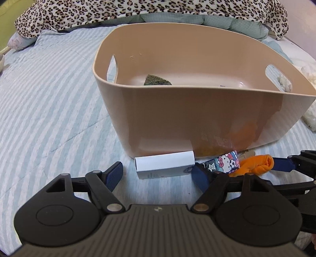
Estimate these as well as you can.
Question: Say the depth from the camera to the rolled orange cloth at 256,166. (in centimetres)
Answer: About 14.5 centimetres from the camera.

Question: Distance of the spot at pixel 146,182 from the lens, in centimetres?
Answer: About 15.2 centimetres from the camera.

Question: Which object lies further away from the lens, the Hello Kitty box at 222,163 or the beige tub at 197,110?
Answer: The Hello Kitty box, it's more distant.

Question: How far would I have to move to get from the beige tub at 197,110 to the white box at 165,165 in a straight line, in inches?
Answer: It's about 2.5 inches.

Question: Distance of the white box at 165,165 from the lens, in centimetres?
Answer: Its depth is about 13.5 centimetres.

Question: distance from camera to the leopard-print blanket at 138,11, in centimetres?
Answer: Roughly 47.0 centimetres from the viewpoint.

